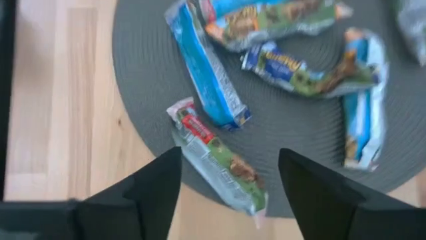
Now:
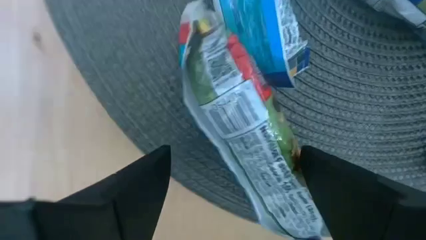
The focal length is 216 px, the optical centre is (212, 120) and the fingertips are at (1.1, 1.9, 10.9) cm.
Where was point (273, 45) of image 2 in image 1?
[226, 110]
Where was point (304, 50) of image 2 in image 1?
[245, 109]
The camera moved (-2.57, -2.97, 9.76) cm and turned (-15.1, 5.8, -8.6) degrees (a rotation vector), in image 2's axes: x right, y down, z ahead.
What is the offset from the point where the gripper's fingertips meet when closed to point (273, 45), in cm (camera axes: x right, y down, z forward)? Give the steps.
Match in image 1: (226, 110)
Lens distortion: small
Corrected for the turn = (226, 110) rotated by (15.1, -5.8, 8.6) degrees = (210, 52)
Disparity in x = 210 - 273 = -63 px
Pixels from centre = 210 - 212 = -2 px
Depth = (focal length * move right - pixels from centre * move ahead) / disparity = (216 * (-2.57) - (-2) * 9.76) / (-63) = (-555.12 - (-19.52)) / (-63) = -535.6 / (-63) = 8.5 cm
Right of the camera = (x - centre x) * depth / focal length = (273 - 212) * 8.5 / 216 = 2.4 cm
Down from the camera = (y - centre y) * depth / focal length = (45 - 120) * 8.5 / 216 = -3.0 cm
From the fingertips = (right, down, depth) - fingertips = (2.4, -3.0, 8.5) - (1.1, 1.9, 10.9) = (1.3, -4.9, -2.4) cm
Would the fingertips close on that exact spot? no
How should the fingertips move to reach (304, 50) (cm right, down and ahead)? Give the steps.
Match in image 1: (245, 109)
Lens distortion: small
Corrected for the turn = (245, 109) rotated by (15.1, -5.8, 8.6) degrees = (230, 54)
Disparity in x = 230 - 304 = -74 px
Pixels from centre = 230 - 212 = 18 px
Depth = (focal length * move right - pixels from centre * move ahead) / disparity = (216 * (-2.57) - 18 * 9.76) / (-74) = (-555.12 - 175.68) / (-74) = -730.8 / (-74) = 9.9 cm
Right of the camera = (x - centre x) * depth / focal length = (304 - 212) * 9.9 / 216 = 4.2 cm
Down from the camera = (y - centre y) * depth / focal length = (50 - 120) * 9.9 / 216 = -3.2 cm
From the fingertips = (right, down, depth) - fingertips = (4.2, -3.2, 9.9) - (1.1, 1.9, 10.9) = (3.1, -5.1, -1.0) cm
Would the fingertips close on that exact spot? no
